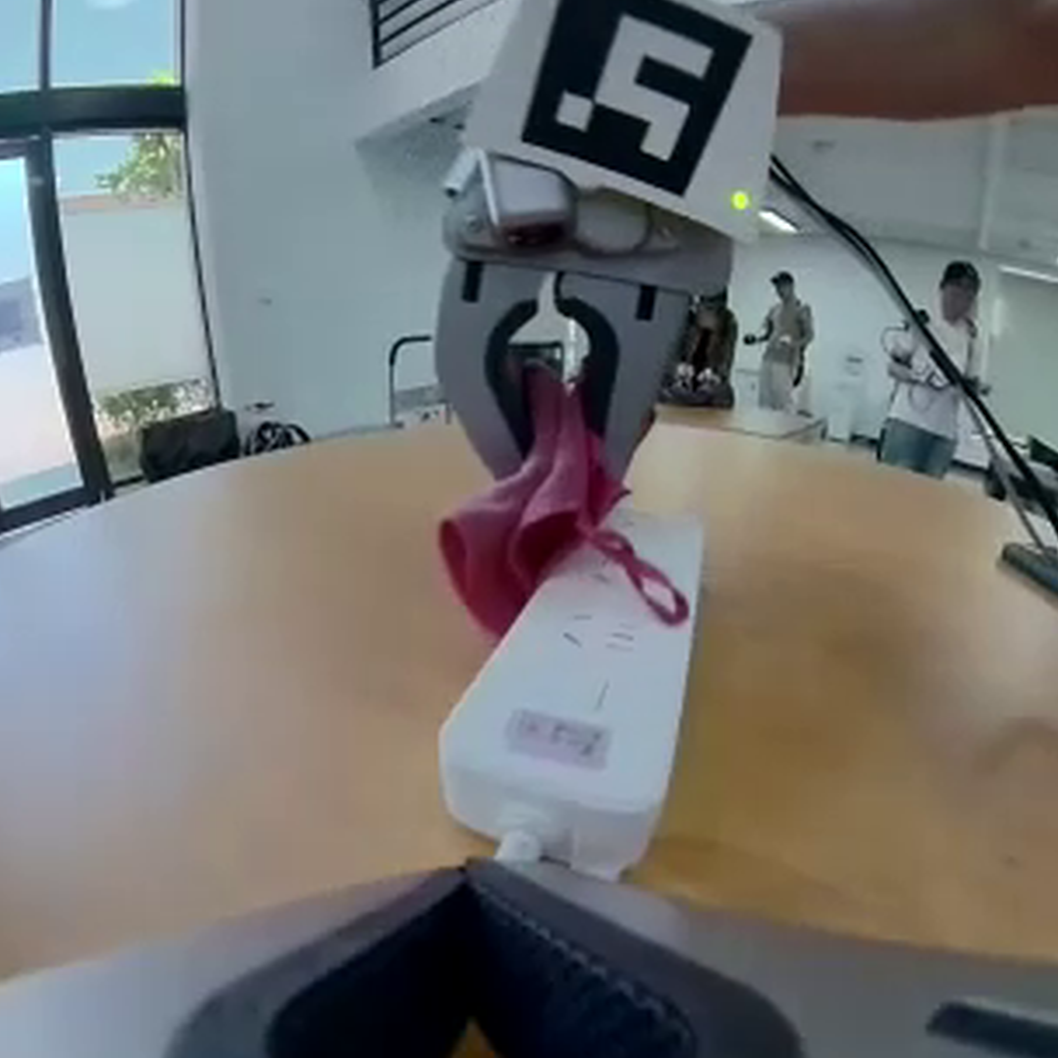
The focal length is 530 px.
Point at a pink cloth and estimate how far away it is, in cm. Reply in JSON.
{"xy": [530, 516], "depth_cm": 18.0}
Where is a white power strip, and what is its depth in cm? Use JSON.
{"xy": [555, 749], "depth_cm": 12.9}
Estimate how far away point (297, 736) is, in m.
0.180
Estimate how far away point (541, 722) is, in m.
0.134
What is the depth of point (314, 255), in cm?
327.1
